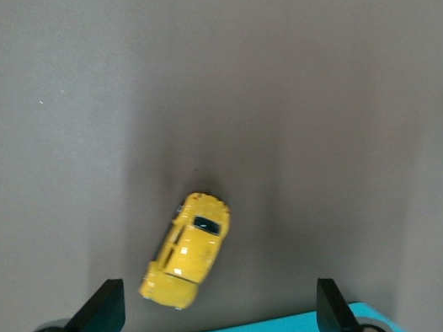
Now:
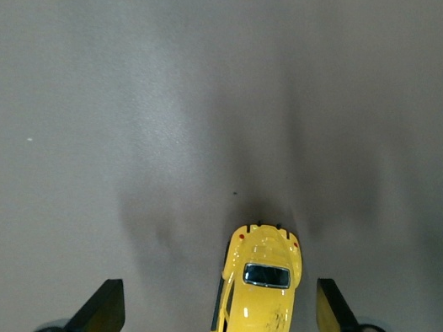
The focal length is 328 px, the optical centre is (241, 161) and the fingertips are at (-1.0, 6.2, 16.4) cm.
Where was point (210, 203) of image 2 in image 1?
[178, 172]
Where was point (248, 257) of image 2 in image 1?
[198, 211]
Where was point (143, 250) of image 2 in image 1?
[132, 193]
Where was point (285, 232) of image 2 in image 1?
[222, 203]
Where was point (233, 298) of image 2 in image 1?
[182, 235]
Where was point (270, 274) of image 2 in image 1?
[210, 225]
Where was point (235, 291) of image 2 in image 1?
[184, 231]
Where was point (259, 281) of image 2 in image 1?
[202, 227]
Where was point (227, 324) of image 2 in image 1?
[173, 252]
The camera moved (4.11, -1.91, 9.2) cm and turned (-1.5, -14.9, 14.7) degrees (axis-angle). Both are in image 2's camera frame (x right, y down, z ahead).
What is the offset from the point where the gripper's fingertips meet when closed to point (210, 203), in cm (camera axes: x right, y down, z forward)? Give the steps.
Match in image 1: (178, 172)
Lens distortion: small
Corrected for the turn = (178, 172) rotated by (1.5, 14.9, -14.7) degrees = (267, 168)
Parallax in x = 267 - 210 = 57 px
Pixels from centre = 267 - 241 = 26 px
Depth = (focal length × move right - pixels from centre × move ahead) / parallax = (328 × 4.11 - 26 × 9.2) / 57 = (1348.08 - 239.2) / 57 = 1108.88 / 57 = 19.5 cm
Right of the camera = (x - centre x) × depth / focal length = (210 - 241) × 19.5 / 328 = -1.8 cm
Down from the camera = (y - centre y) × depth / focal length = (203 - 161) × 19.5 / 328 = 2.5 cm
From the fingertips = (right, down, depth) - fingertips = (-1.8, 2.5, 19.5) - (-1.0, 6.2, 16.4) = (-0.8, -3.7, 3.1) cm
If I closed now, would that point be between the fingertips? no
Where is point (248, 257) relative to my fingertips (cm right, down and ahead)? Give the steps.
Match in image 1: (198, 211)
Lens distortion: small
Corrected for the turn = (198, 211) rotated by (1.5, 14.9, -14.7) degrees = (296, 201)
Parallax in y = 201 - 257 = -56 px
Pixels from centre = 201 - 161 = 40 px
Depth = (focal length × move down - pixels from centre × move ahead) / parallax = (328 × (-1.91) - 40 × 9.2) / (-56) = (-626.48 - 368) / (-56) = -994.48 / (-56) = 17.8 cm
Right of the camera = (x - centre x) × depth / focal length = (248 - 241) × 17.8 / 328 = 0.4 cm
Down from the camera = (y - centre y) × depth / focal length = (257 - 161) × 17.8 / 328 = 5.2 cm
From the fingertips = (right, down, depth) - fingertips = (0.4, 5.2, 17.8) - (-1.0, 6.2, 16.4) = (1.4, -1.0, 1.4) cm
If I closed now, would that point be between the fingertips? maybe
